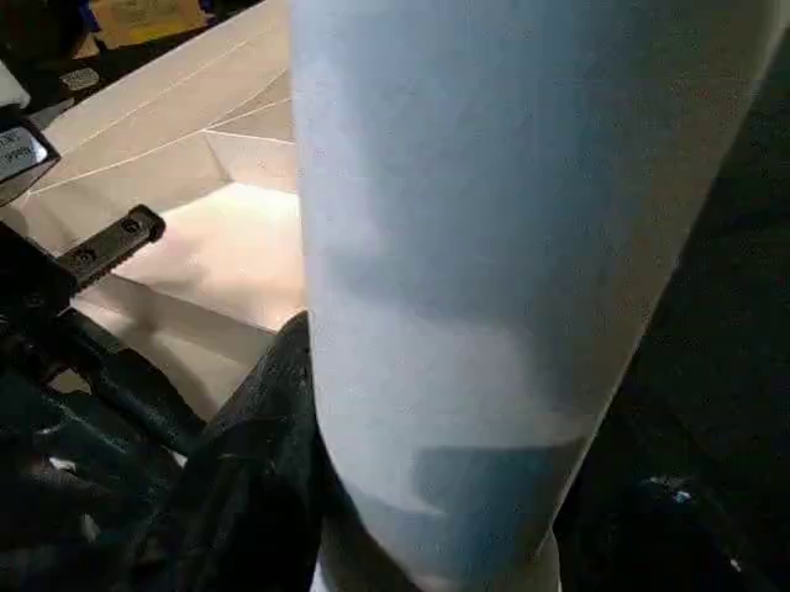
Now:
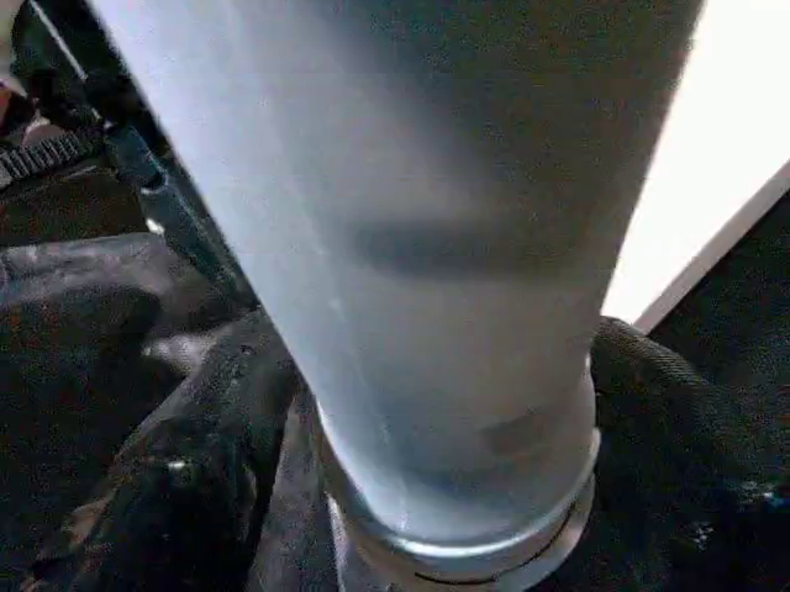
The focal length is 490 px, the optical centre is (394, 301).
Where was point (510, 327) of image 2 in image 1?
out of view
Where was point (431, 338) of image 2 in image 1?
out of view
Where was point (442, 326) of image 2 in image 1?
out of view
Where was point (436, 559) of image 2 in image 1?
out of view
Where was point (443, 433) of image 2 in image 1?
out of view
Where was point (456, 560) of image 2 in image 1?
out of view
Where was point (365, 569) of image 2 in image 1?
out of view
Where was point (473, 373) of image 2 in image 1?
out of view
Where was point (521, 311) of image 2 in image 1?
out of view
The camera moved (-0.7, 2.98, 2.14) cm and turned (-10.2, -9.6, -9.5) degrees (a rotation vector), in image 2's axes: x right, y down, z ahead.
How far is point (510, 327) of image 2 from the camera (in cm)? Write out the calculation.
Match in image 1: out of view, so can't triangulate
Depth by eye ~ 4.8 cm
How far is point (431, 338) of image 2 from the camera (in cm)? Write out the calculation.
Match in image 1: out of view, so can't triangulate
Depth by eye ~ 4.8 cm
